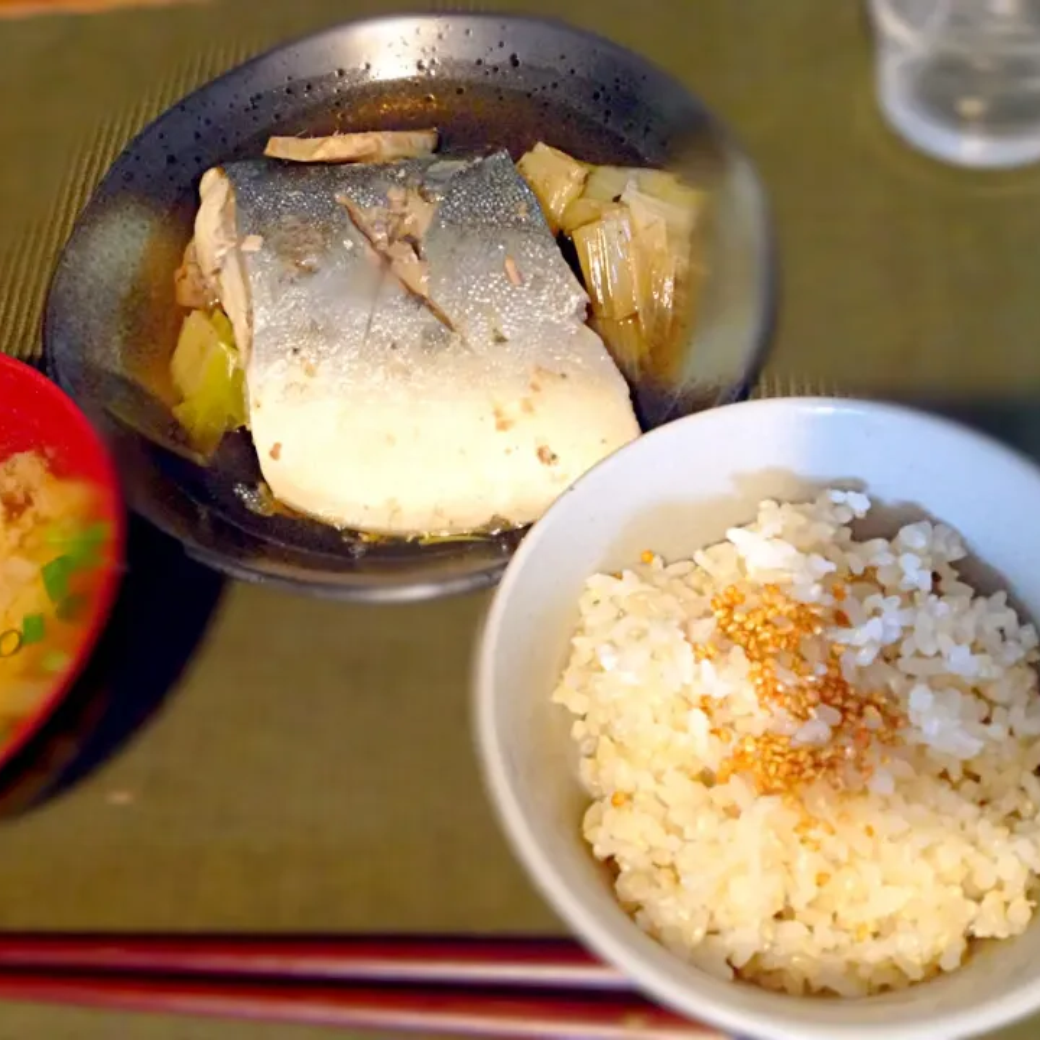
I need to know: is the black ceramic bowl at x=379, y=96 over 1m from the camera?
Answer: Nope.
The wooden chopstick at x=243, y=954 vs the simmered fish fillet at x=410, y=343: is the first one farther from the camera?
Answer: Nope.
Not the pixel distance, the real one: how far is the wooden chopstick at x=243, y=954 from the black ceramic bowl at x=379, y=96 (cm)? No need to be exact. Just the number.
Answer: 23
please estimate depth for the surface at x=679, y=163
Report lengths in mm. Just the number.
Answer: 381
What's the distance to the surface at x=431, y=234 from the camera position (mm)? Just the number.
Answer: 371
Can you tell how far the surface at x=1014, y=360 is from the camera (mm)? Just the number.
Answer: 351
